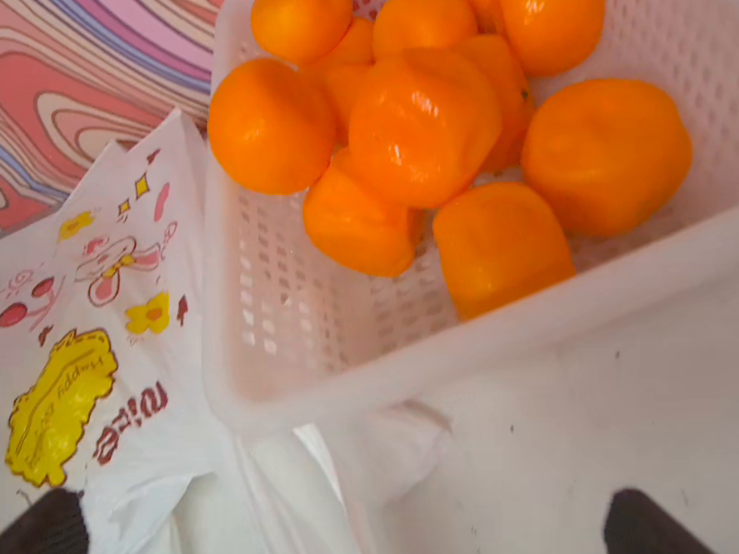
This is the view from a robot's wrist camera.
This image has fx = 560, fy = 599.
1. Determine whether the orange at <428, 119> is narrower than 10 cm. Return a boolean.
True
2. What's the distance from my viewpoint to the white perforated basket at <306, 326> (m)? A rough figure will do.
Roughly 0.30 m from the viewpoint.
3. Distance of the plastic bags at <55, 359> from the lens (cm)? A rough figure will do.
Close to 41 cm.
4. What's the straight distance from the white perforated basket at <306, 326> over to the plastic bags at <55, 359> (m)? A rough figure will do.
Best guess: 0.22 m.
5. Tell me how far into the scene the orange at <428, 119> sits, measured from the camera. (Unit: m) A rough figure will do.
It's about 0.27 m away.
